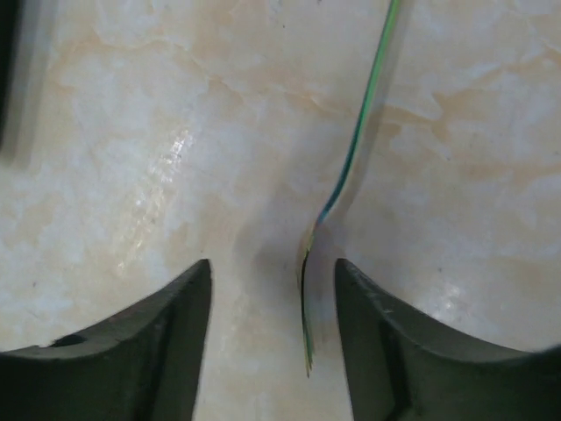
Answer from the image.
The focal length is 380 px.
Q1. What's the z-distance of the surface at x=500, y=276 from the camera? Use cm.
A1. Depth: 14.9 cm.

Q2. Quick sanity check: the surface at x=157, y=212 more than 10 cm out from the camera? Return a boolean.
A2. true

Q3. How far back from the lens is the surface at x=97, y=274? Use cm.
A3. Around 18.8 cm.

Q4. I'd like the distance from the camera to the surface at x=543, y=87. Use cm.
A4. About 13.9 cm from the camera.

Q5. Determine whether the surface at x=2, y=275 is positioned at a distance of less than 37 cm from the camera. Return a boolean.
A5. true

